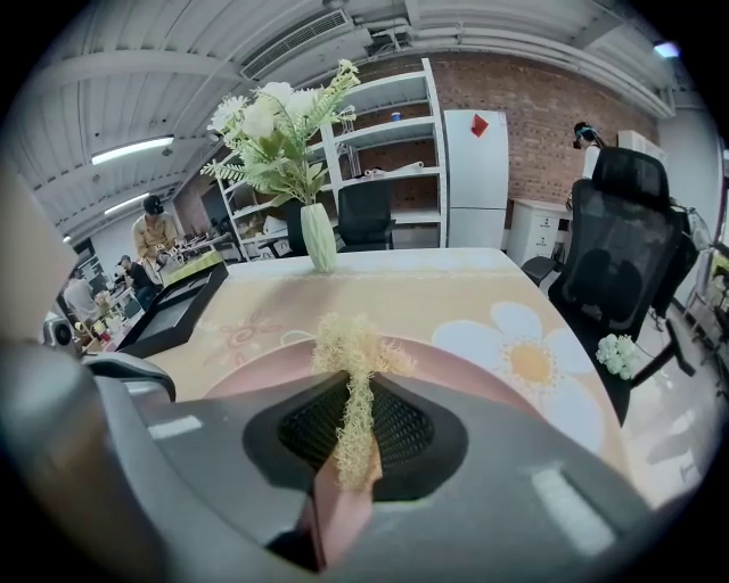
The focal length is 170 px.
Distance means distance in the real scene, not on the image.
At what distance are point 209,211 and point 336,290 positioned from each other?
165.12 inches

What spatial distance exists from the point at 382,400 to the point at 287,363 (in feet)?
0.276

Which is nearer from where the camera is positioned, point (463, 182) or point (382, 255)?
point (382, 255)

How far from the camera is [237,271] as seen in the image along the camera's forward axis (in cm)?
44.5

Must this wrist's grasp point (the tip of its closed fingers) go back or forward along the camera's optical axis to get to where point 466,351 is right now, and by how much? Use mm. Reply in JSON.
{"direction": "forward", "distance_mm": 32}

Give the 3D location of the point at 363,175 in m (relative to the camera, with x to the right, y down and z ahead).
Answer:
(0.032, -1.003, 1.397)

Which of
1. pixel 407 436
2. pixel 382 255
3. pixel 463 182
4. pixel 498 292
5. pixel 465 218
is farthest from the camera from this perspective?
pixel 465 218

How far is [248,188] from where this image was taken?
2.338 m

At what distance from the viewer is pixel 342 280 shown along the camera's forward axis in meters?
0.289

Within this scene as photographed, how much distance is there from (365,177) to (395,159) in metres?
0.658

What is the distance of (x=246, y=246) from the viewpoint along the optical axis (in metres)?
2.623

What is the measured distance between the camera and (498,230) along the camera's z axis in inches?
50.45

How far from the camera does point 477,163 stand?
1.058m

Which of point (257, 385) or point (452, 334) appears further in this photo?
point (452, 334)

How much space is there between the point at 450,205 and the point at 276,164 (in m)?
1.563

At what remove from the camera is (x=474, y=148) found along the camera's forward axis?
1.004 m

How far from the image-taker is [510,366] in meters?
0.113

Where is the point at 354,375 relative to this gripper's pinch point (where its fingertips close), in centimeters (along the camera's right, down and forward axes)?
(0.4, 0.2, -0.6)

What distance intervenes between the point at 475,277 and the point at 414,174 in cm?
140.8

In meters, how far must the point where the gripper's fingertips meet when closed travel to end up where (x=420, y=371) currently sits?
0.053

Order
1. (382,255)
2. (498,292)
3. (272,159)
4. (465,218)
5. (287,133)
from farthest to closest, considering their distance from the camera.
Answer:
1. (465,218)
2. (382,255)
3. (498,292)
4. (272,159)
5. (287,133)

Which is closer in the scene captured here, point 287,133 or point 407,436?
point 407,436

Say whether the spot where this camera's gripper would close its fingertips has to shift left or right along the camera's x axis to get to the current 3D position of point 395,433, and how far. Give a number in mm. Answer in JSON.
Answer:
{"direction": "right", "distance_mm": 26}

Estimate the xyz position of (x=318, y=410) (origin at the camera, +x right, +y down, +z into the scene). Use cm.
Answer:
(-2.1, 6.1, 7.3)

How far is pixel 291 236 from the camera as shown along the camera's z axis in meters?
1.663

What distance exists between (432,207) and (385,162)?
2.509 feet

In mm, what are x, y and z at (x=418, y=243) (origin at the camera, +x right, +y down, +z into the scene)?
(672, -505, 1895)
